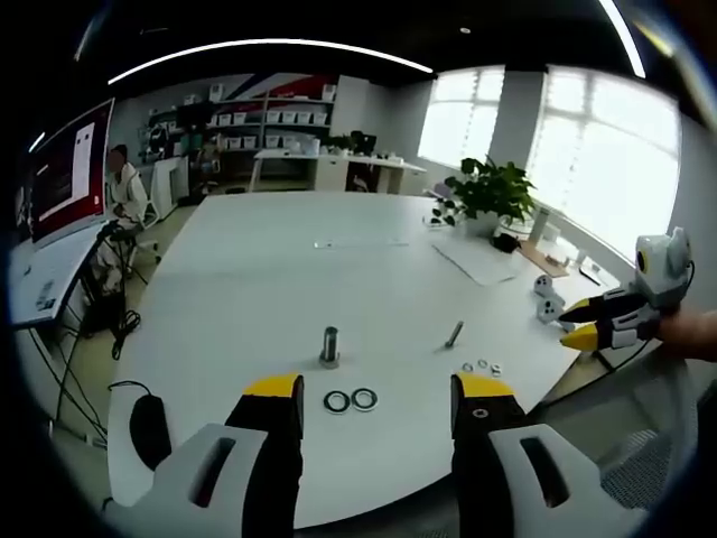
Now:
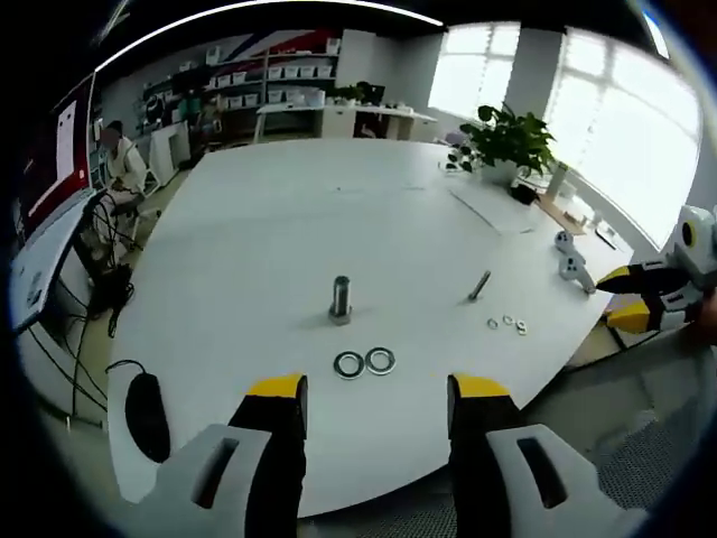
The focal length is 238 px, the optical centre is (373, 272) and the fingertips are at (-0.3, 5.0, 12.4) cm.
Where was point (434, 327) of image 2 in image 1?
[413, 371]
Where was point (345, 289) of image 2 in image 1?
[334, 338]
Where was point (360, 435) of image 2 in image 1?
[346, 460]
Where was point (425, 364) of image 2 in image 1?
[405, 402]
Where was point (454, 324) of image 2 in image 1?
[431, 368]
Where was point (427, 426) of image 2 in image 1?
[407, 454]
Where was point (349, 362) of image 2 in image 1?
[337, 400]
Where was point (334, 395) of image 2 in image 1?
[324, 426]
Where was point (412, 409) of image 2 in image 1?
[393, 440]
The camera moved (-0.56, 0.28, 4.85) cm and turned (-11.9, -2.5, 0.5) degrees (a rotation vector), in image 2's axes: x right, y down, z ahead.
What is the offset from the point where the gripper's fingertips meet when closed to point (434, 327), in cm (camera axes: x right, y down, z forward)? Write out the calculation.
Match in image 1: (413, 371)
Lens distortion: small
Without the rotation = (413, 371) rotated by (11.9, 2.5, -0.5) degrees = (422, 317)
Parallax in x = 422 - 434 = -12 px
Pixels from centre = 422 - 373 = 49 px
Depth = (focal length * move right - pixels from centre * move ahead) / parallax = (238 * (-0.56) - 49 * 4.85) / (-12) = (-133.28 - 237.65) / (-12) = -370.93 / (-12) = 30.9 cm
Right of the camera ~ 8.3 cm
Down from the camera ~ 7.4 cm
Offset = (right, down, depth) - fingertips = (8.3, 7.4, 30.9) - (-0.3, 5.0, 12.4) = (8.6, 2.4, 18.5) cm
Between the fingers? no
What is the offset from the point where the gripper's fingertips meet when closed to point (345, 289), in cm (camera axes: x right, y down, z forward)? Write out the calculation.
Match in image 1: (334, 338)
Lens distortion: small
Without the rotation = (334, 338) rotated by (11.9, 2.5, -0.5) degrees = (346, 287)
Parallax in y = 287 - 289 = -2 px, too small to triangulate
Estimated depth ~ 26.2 cm
Right of the camera = (x - centre x) * depth / focal length = (345 - 373) * 26.2 / 238 = -3.1 cm
Down from the camera = (y - centre y) * depth / focal length = (289 - 272) * 26.2 / 238 = 1.9 cm
Offset = (right, down, depth) - fingertips = (-3.1, 1.9, 26.2) - (-0.3, 5.0, 12.4) = (-2.8, -3.1, 13.8) cm
Between the fingers? no
